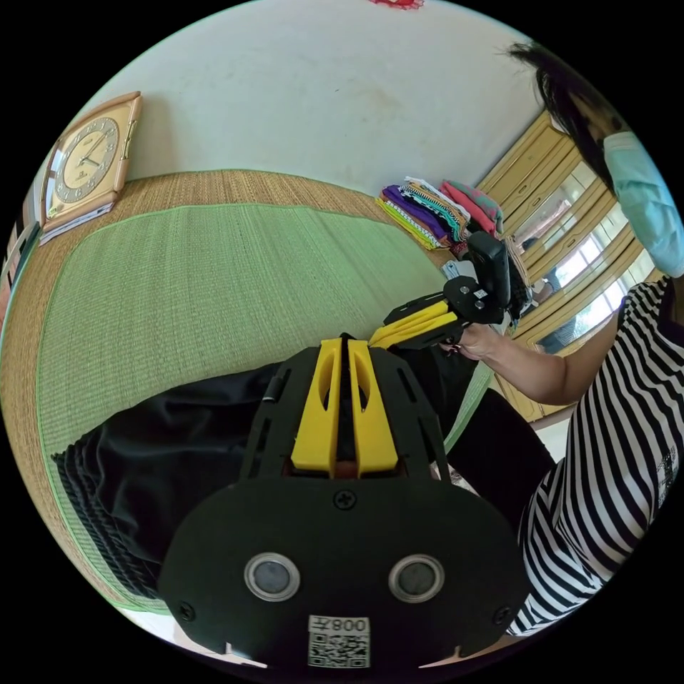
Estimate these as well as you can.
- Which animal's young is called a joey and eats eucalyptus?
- The koala.
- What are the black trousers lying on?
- A woven mat.
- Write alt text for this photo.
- Fisheye view of two yellow-fingered grippers over a black garment, with a person in a striped top at the right.
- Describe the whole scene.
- A person in a striped top and a face mask holds a gripper with yellow fingers, while another similar gripper is in the foreground. A black garment lies on a woven surface, with a clock and a pile of folded fabrics nearby. Wooden cabinets with glass panels stand on the right.
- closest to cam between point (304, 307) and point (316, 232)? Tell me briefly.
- Point (304, 307), by the look of it.
